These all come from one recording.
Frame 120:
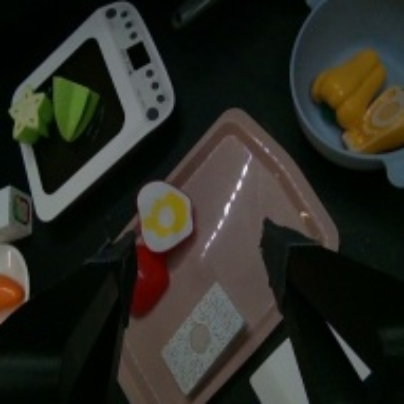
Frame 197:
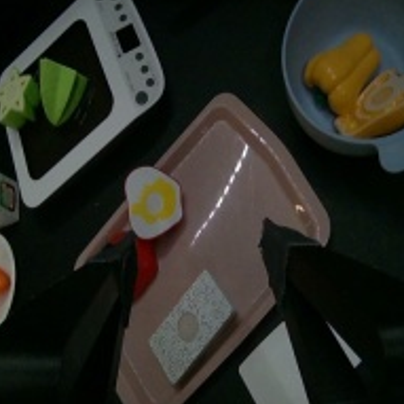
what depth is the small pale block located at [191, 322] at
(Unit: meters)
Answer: 0.271 meters
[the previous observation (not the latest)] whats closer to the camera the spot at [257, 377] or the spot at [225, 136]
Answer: The spot at [257, 377]
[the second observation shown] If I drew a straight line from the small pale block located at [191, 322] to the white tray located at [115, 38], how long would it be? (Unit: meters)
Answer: 0.229 meters
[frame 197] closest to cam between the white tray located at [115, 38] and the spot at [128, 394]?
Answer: The spot at [128, 394]
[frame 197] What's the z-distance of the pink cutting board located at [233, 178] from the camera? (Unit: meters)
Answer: 0.310 meters
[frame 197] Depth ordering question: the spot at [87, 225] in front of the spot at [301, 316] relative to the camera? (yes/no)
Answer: No
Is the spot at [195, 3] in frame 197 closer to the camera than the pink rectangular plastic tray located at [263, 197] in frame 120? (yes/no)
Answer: No
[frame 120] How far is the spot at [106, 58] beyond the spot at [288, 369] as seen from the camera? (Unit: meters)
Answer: 0.087 meters
